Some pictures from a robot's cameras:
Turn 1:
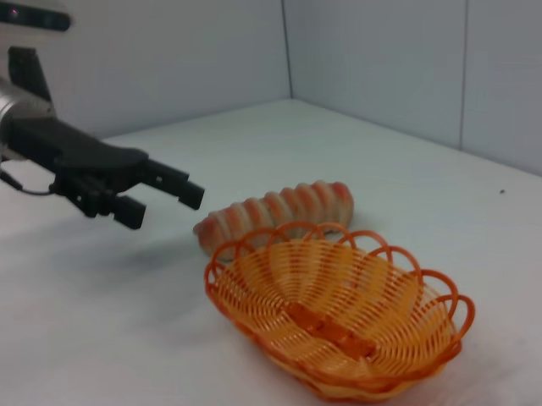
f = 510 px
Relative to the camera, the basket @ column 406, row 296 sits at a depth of 13.0 in.
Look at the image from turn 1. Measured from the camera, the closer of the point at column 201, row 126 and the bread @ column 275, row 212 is the bread @ column 275, row 212.
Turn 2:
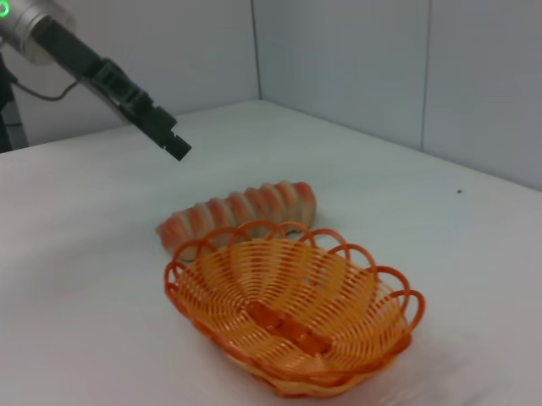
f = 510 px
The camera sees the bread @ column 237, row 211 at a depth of 17.1 in.
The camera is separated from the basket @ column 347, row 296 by 13.6 in.
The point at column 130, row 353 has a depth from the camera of 13.4 in.
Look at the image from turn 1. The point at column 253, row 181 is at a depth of 23.7 in.
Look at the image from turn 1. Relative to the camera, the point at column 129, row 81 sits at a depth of 32.1 in.
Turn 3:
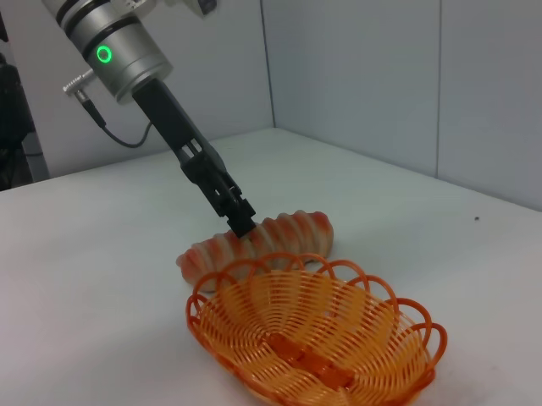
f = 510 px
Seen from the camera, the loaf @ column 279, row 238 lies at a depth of 17.8 in.
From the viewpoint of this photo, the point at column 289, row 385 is 12.6 in away.
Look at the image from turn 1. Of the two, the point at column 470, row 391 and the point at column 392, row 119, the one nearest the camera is the point at column 470, row 391.
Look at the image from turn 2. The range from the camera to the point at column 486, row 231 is 17.6 in.
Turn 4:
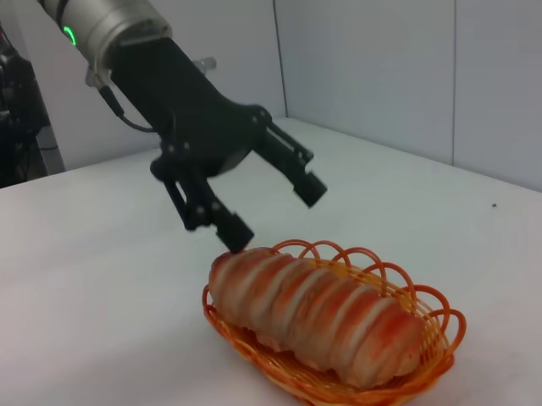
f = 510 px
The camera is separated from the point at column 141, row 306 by 16.8 in.
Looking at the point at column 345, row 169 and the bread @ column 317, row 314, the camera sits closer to the bread @ column 317, row 314.
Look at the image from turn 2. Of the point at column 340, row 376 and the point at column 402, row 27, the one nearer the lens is the point at column 340, row 376.
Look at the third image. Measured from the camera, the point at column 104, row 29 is 13.8 in away.
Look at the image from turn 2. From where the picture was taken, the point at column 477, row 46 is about 20.9 in away.
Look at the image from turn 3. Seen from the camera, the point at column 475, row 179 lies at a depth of 23.5 in.
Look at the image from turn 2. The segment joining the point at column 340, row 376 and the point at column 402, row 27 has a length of 18.7 in.
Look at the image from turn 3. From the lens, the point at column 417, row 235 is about 19.9 in away.
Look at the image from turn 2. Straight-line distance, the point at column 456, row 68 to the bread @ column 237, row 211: 12.0 in.
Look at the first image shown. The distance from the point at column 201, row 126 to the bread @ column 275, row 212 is 17.8 in.
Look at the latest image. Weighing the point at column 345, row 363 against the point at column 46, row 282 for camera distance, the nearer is the point at column 345, row 363.
